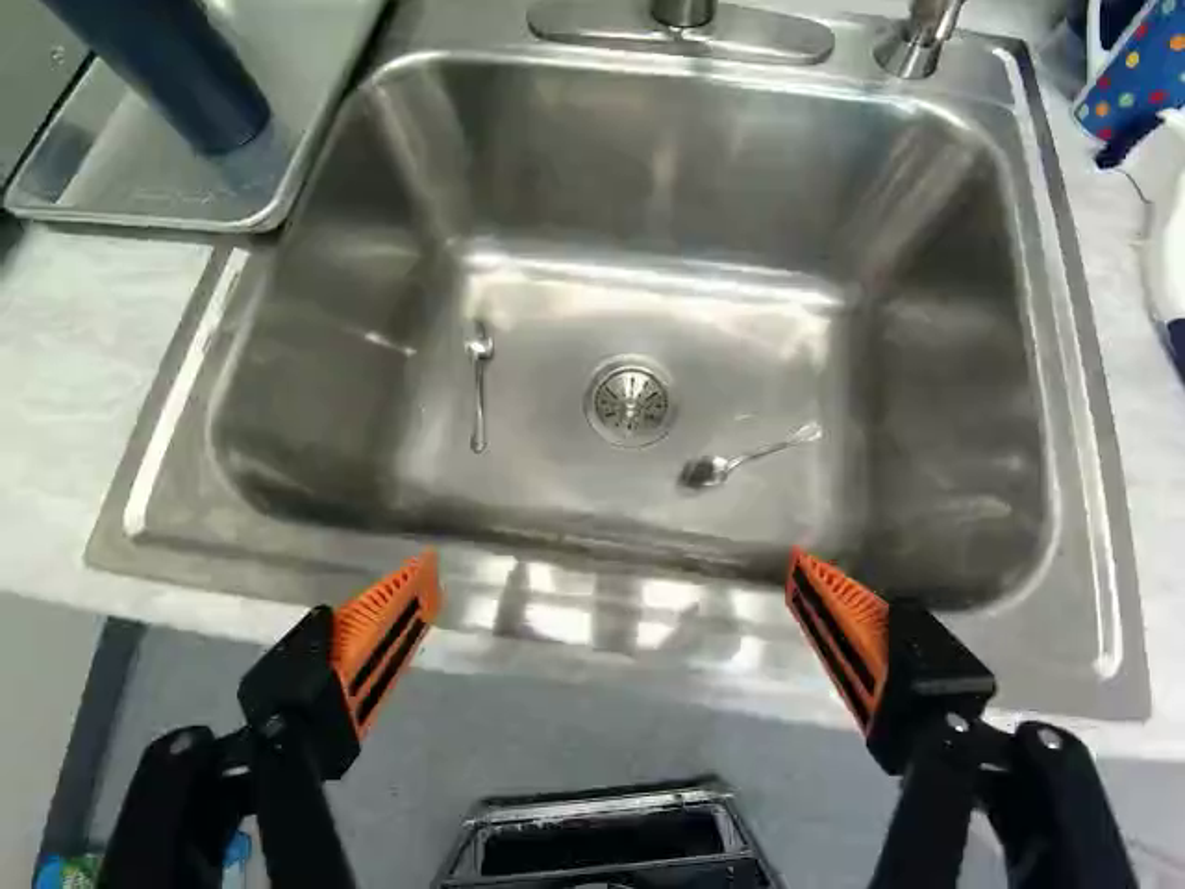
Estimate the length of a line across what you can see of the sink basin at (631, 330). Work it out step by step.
Physical size ≈ 61.7 cm
Opposite edges: (205, 287), (1096, 378)
Size in the image = √((1096 − 205)² + (378 − 287)²) = 896 px
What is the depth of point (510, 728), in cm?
100.9
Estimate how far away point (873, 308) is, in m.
0.47
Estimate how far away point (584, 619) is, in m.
0.25
